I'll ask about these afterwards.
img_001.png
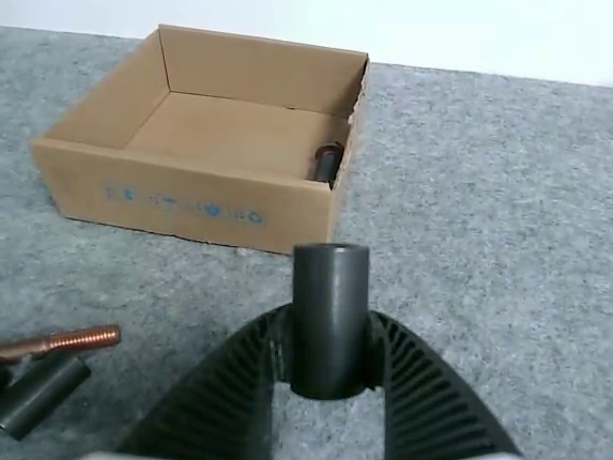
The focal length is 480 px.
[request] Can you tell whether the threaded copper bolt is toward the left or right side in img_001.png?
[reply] Left
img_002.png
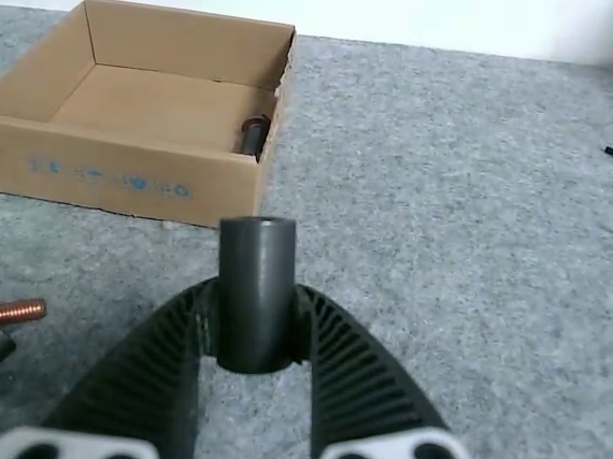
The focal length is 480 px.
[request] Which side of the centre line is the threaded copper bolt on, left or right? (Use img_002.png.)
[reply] Left
